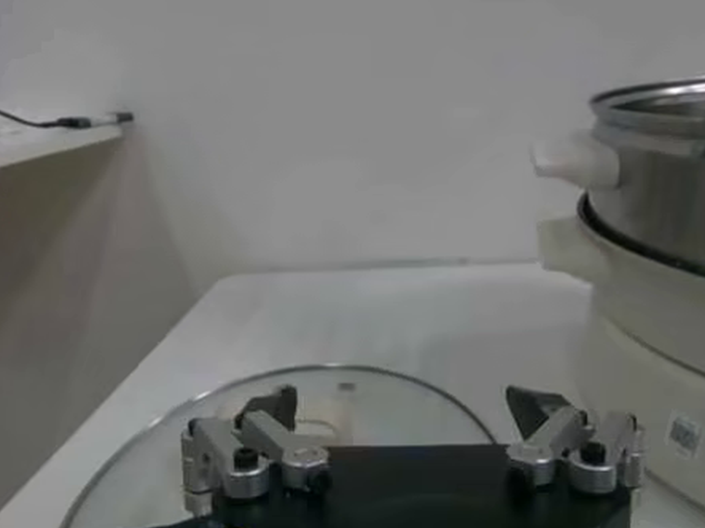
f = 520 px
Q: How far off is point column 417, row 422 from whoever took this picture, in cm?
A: 38.8 centimetres from the camera.
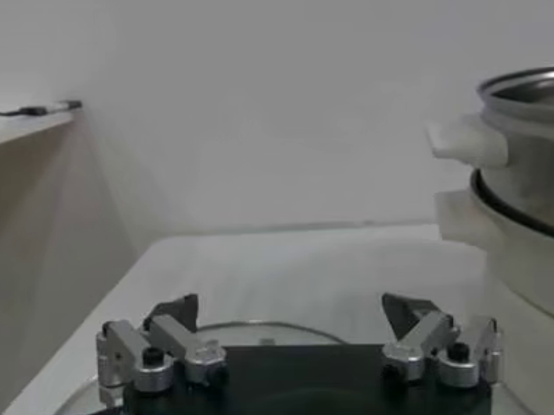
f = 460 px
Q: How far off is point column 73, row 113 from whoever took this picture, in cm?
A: 67.5 centimetres from the camera.
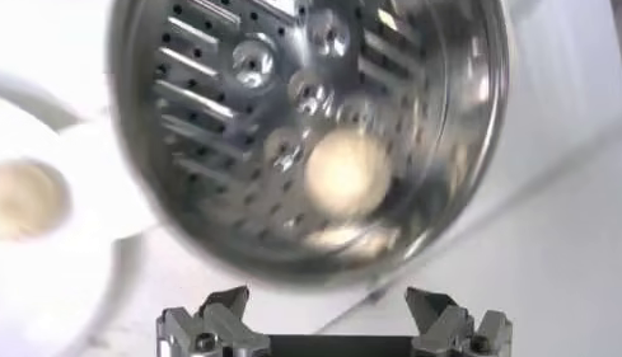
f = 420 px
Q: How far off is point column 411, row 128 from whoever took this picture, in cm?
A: 39.3 centimetres from the camera.
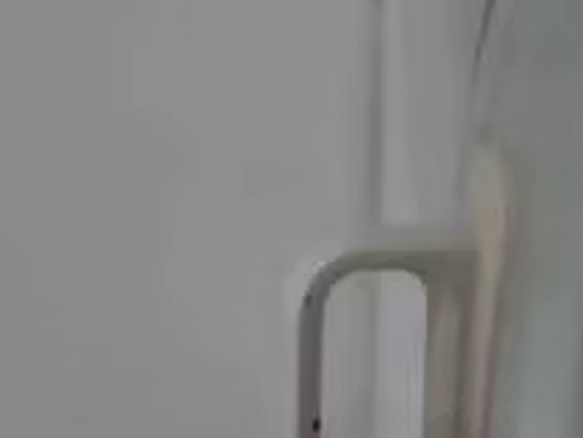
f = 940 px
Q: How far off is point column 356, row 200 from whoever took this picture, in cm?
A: 59.0 centimetres from the camera.
